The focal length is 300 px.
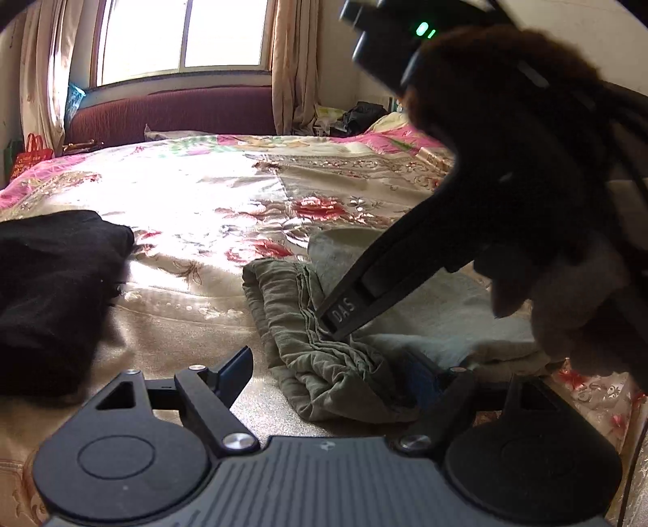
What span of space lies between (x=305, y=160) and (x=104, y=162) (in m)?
0.652

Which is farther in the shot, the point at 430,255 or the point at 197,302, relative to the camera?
the point at 197,302

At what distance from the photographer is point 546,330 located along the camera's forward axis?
3.59 inches

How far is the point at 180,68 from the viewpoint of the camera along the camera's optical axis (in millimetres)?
1601

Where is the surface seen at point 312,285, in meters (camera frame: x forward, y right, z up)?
(0.221, -0.011, -0.002)

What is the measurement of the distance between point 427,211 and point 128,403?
0.109m

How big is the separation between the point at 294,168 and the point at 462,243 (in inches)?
24.49

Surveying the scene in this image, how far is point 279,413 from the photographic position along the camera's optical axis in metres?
0.170

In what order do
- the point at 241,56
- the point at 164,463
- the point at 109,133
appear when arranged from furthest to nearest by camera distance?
the point at 241,56
the point at 109,133
the point at 164,463

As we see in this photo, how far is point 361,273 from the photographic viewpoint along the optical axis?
0.101 meters

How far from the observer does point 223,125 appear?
1.776 meters

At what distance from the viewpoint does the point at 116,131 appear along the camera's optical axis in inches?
57.81

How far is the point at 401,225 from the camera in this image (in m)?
0.087

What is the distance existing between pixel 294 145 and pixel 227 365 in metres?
0.967

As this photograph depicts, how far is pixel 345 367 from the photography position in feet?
0.491

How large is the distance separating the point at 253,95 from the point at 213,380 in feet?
7.147

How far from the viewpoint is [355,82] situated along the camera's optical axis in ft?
6.502

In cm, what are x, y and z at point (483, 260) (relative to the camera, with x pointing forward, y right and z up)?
(10.7, 6.1, 0.9)

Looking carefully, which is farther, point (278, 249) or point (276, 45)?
point (276, 45)

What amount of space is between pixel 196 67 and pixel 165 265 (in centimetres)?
219.3

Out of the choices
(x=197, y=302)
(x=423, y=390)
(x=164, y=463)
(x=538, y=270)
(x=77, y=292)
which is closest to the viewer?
(x=164, y=463)

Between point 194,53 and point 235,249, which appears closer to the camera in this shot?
point 235,249

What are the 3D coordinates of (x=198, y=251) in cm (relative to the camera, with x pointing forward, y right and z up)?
(30.1, -13.6, 3.3)
